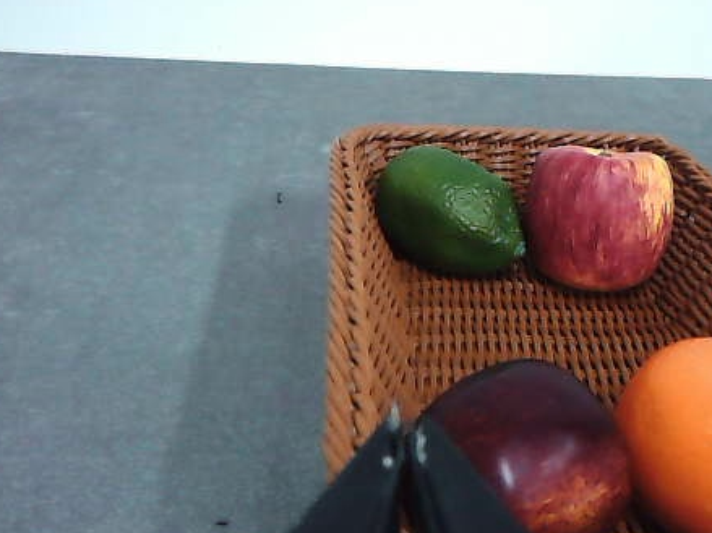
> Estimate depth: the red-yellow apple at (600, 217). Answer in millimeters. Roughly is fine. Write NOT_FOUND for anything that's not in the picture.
329
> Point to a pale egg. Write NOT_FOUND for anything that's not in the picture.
NOT_FOUND
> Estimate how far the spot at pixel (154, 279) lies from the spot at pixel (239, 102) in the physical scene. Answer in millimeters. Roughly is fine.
273
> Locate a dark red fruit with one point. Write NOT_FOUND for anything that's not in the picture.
(539, 452)
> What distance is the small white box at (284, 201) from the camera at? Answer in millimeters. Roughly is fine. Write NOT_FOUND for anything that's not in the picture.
NOT_FOUND
